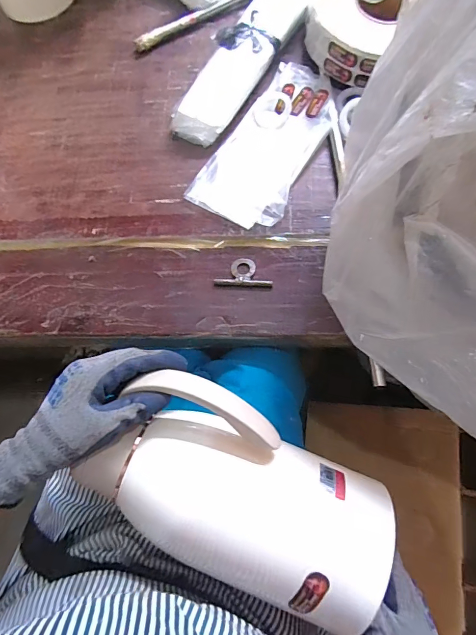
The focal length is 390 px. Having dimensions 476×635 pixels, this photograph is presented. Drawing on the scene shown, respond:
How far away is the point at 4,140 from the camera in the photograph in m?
0.571

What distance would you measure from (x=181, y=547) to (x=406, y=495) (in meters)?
0.428

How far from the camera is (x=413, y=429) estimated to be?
598 millimetres

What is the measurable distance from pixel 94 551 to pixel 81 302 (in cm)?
27.6

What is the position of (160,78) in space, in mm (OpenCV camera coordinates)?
(-120, -372, 600)

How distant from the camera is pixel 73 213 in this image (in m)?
0.525

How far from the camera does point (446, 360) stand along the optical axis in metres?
0.296

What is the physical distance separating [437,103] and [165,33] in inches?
21.17

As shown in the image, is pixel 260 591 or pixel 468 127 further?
pixel 260 591

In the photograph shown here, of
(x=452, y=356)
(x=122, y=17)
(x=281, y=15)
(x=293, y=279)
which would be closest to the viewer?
(x=452, y=356)

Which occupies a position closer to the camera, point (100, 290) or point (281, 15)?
point (100, 290)

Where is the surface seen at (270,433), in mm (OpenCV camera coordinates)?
(29, 102, 340)

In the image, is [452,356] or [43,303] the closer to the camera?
[452,356]

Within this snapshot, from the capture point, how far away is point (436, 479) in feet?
1.926

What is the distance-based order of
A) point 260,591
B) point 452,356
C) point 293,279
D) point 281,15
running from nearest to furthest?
point 452,356
point 260,591
point 293,279
point 281,15

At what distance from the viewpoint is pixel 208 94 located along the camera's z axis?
1.749 ft

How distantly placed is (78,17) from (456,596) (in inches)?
41.83

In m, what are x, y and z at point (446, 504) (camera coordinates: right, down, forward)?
(0.311, 0.279, 0.576)

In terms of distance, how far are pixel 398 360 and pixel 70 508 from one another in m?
0.378

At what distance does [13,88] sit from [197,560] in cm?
70.3

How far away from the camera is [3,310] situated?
48.2 centimetres

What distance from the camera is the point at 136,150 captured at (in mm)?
554

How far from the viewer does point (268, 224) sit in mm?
493
